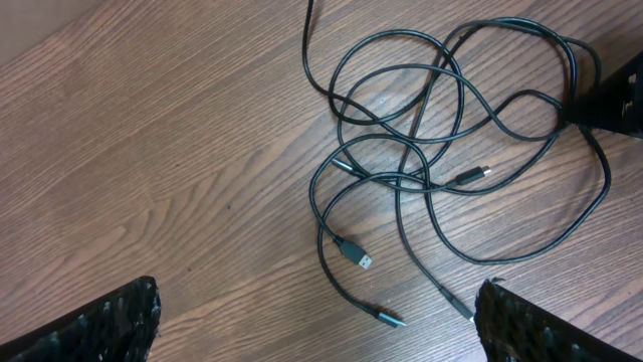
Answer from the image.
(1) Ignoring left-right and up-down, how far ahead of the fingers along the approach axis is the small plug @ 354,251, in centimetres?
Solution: The along-axis distance from the fingertips to the small plug @ 354,251 works out to 19.4 centimetres.
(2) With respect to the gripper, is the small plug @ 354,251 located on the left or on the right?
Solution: Measured against the claw, the small plug @ 354,251 lies right.
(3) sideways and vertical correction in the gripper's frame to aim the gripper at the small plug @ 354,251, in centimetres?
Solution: The sideways and vertical offset from the gripper's axis to the small plug @ 354,251 is 3.2 centimetres to the right and 13.7 centimetres down.
